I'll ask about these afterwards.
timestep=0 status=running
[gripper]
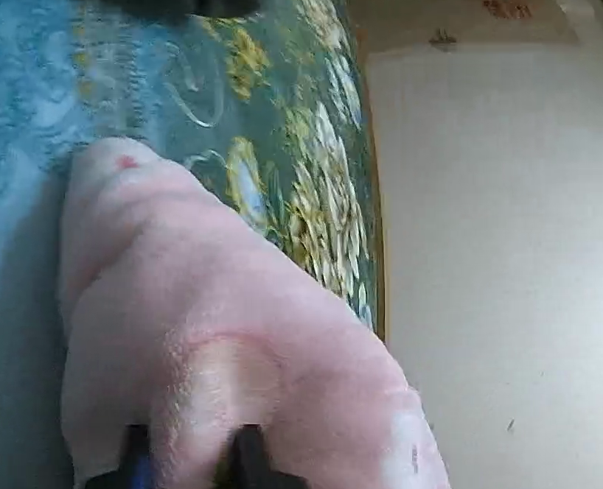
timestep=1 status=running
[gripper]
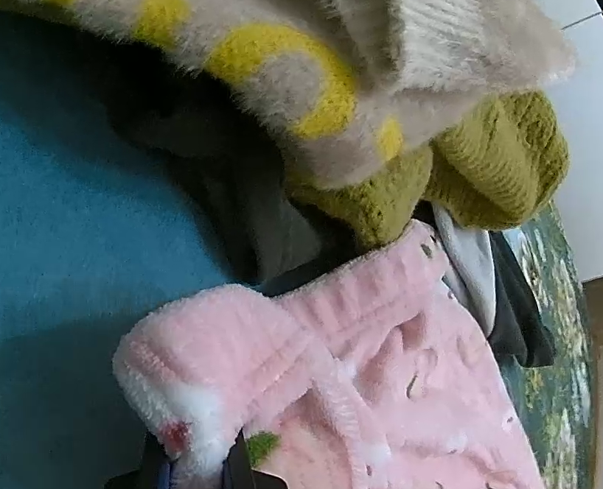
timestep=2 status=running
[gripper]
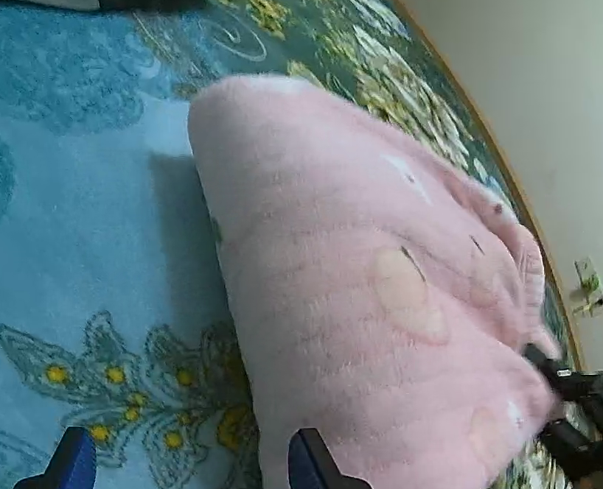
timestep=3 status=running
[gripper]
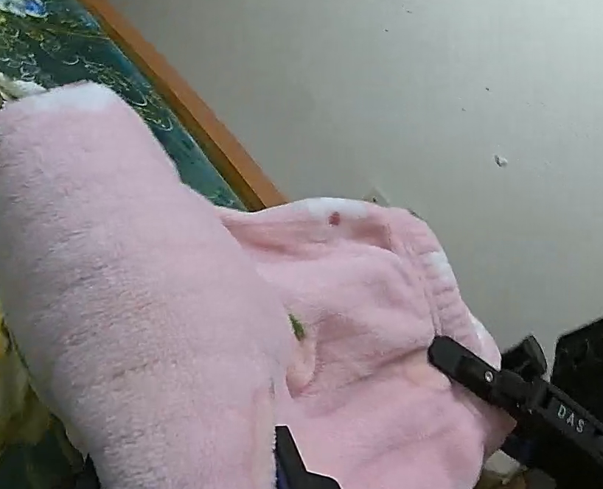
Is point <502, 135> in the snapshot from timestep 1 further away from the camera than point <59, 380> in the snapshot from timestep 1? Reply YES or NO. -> YES.
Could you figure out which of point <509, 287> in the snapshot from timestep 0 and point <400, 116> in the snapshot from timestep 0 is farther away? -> point <400, 116> in the snapshot from timestep 0
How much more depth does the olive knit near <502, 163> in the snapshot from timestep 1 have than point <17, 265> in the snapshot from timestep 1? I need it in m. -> 0.17
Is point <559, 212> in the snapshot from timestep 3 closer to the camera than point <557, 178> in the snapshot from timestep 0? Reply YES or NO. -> YES.
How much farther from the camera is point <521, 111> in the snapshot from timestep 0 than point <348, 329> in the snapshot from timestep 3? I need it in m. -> 2.17
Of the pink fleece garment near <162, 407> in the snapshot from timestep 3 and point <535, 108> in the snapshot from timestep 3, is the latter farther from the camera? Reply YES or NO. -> YES.
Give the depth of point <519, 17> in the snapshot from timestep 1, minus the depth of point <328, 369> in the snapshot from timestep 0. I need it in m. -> 0.06
